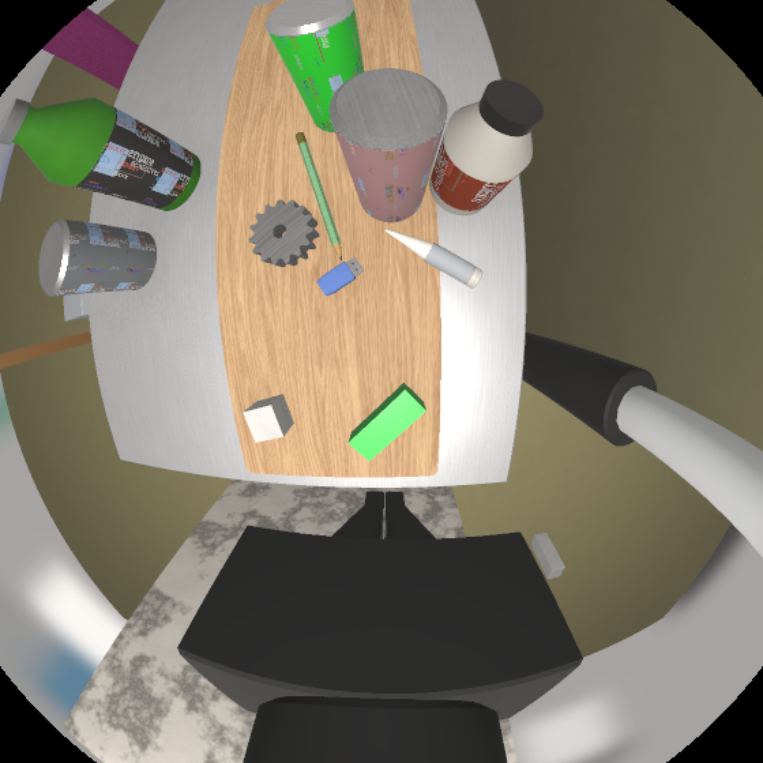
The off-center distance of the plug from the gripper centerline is 0.038 m left.
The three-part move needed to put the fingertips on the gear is 0.090 m left, 0.166 m up and 0.109 m forward.
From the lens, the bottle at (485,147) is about 0.114 m away.
